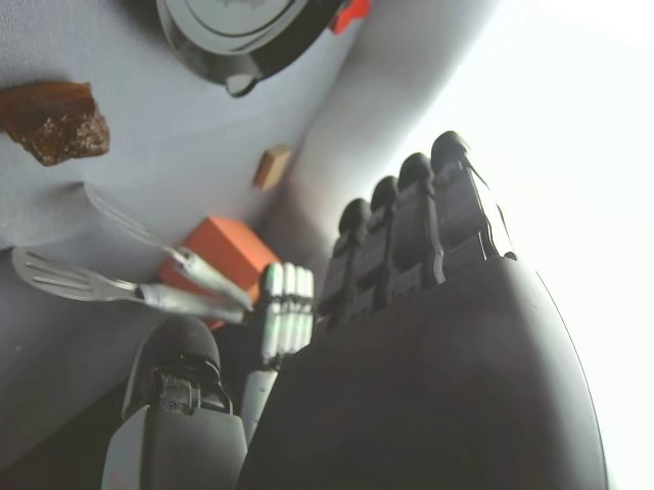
<question>Checking: how far is the spot at x=548, y=119 from my camera right now in cm? Roughly is fine.</question>
<answer>33 cm.</answer>
<question>the spot at x=546, y=257 further than 81 cm from cam
True or false?</question>
<answer>False.</answer>
<question>distance camera the spot at x=7, y=179
Measure in cm. Roughly is fine.</question>
<answer>19 cm.</answer>
<question>Q: distance between the spot at x=548, y=119 and the spot at x=244, y=240 in cm? Roughly is fine.</question>
<answer>39 cm.</answer>
